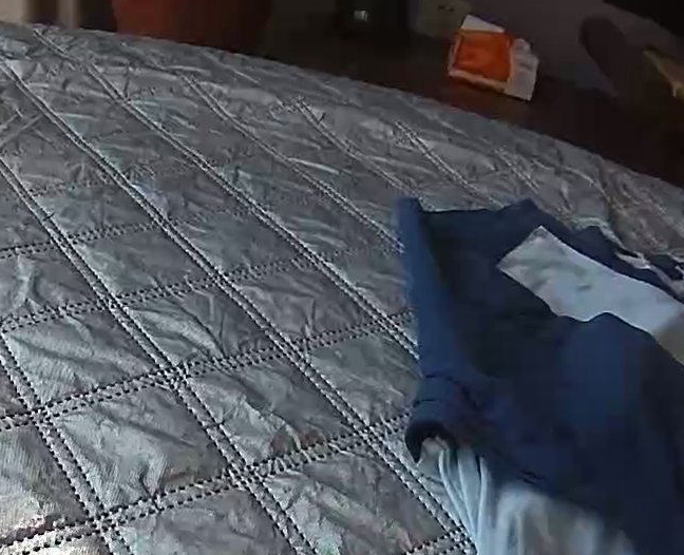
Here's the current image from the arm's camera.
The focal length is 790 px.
How far would I have to move to get from point (320, 495) to point (187, 293) in a straight line?
(A) 114 millimeters
(B) 75 millimeters
(C) 266 millimeters
(D) 175 millimeters

(A) 114 millimeters

Check whether the distance from the camera to point (68, 512) exceeds 110 millimeters.
(A) Yes
(B) No

(A) Yes

Work out how far point (320, 495) is from the camera's viewpoint.
(A) 247 millimeters
(B) 386 millimeters
(C) 944 millimeters
(D) 604 millimeters

(A) 247 millimeters

Which one is closer to the lens, point (540, 40) or point (187, 293), in this image?
(A) point (187, 293)
(B) point (540, 40)

(A) point (187, 293)

What distance is point (533, 111) from the camera at?
(A) 1122 millimeters
(B) 251 millimeters
(C) 530 millimeters
(D) 2374 millimeters

(A) 1122 millimeters

depth from camera for point (564, 329)
(A) 598 millimeters
(B) 134 millimeters
(C) 364 millimeters
(D) 221 millimeters

(C) 364 millimeters

Tell me how far into the scene point (286, 303) sits, measured from the camera.
(A) 157 millimeters
(B) 332 millimeters

(B) 332 millimeters

Length of the straight line joining point (533, 111) and point (286, 303)?
(A) 888 millimeters
(B) 495 millimeters
(C) 153 millimeters
(D) 275 millimeters

(A) 888 millimeters

